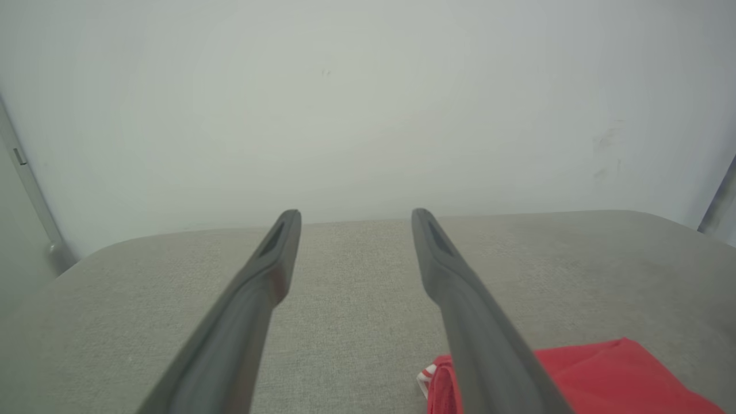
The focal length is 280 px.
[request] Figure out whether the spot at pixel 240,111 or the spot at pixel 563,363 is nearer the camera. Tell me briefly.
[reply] the spot at pixel 563,363
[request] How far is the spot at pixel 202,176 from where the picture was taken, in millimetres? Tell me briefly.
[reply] 634 millimetres from the camera.
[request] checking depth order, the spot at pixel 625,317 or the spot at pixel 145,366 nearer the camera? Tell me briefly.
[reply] Looks like the spot at pixel 145,366.
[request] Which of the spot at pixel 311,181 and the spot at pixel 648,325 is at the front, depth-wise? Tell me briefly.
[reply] The spot at pixel 648,325.
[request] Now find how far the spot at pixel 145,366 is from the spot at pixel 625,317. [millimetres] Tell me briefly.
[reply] It comes to 478 millimetres.
